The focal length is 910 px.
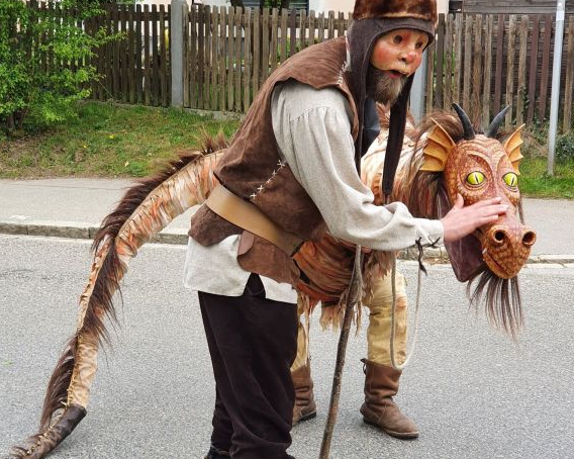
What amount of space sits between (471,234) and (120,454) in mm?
1964

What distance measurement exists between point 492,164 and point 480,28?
28.3 ft

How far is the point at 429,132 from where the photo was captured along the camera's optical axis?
3.61m

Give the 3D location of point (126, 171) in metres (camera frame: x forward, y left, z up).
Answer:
(10.68, 1.88, 0.68)

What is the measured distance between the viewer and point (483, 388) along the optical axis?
16.4ft

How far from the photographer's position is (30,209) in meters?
8.94

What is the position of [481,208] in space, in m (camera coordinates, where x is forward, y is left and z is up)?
(2.90, -0.62, 0.07)

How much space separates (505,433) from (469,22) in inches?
315

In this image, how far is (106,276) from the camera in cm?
396

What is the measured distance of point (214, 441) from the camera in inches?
126

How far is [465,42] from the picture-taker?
37.8 ft

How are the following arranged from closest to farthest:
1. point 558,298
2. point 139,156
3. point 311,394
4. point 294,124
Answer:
point 294,124
point 311,394
point 558,298
point 139,156

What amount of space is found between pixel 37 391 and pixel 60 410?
0.87 meters

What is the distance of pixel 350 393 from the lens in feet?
16.1

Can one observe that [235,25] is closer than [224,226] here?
No

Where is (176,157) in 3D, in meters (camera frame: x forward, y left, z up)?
(4.11, 0.50, 0.33)

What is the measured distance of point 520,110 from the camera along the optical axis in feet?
37.4

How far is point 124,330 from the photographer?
587cm

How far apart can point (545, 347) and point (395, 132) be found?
3.00 m

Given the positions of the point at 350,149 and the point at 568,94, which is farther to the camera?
the point at 568,94

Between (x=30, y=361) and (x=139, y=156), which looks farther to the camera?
(x=139, y=156)

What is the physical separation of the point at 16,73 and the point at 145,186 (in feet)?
25.4

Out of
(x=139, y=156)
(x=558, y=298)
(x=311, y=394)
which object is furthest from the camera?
(x=139, y=156)
